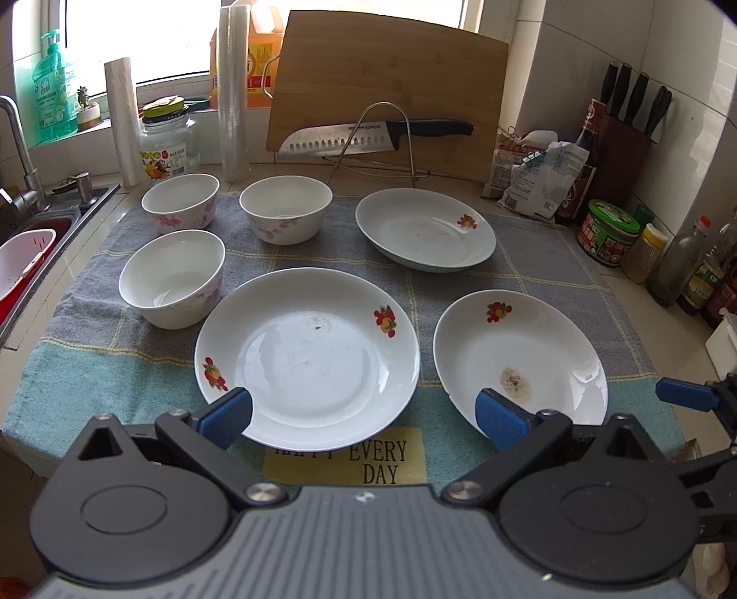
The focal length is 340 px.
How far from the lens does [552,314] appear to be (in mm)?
318

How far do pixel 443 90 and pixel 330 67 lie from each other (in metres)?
0.170

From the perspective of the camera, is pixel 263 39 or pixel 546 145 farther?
pixel 546 145

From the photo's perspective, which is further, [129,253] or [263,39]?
[263,39]

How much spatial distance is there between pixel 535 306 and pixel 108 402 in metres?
0.413

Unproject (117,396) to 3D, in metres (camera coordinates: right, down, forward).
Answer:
(-0.207, 0.073, 0.227)

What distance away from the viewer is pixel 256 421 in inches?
8.87

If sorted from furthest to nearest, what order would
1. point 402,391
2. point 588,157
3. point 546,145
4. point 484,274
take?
point 546,145 > point 588,157 > point 484,274 > point 402,391

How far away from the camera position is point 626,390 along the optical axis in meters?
0.291

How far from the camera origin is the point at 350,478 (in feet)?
0.716

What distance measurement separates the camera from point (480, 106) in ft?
1.402

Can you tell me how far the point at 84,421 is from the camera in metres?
0.205

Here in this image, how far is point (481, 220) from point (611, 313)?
22.2 cm

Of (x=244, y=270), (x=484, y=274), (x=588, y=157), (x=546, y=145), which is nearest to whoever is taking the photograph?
(x=244, y=270)

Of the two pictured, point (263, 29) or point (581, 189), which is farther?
point (581, 189)

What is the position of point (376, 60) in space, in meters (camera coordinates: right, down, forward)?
(0.018, -0.364, 0.404)

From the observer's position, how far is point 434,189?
0.543 metres

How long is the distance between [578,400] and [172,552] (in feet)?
1.069

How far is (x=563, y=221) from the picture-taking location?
0.525 metres

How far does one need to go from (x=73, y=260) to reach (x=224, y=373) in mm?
320

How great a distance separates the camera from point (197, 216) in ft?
1.177

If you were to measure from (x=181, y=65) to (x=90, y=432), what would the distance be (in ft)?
2.502

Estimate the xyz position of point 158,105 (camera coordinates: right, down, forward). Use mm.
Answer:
(-306, -303, 375)
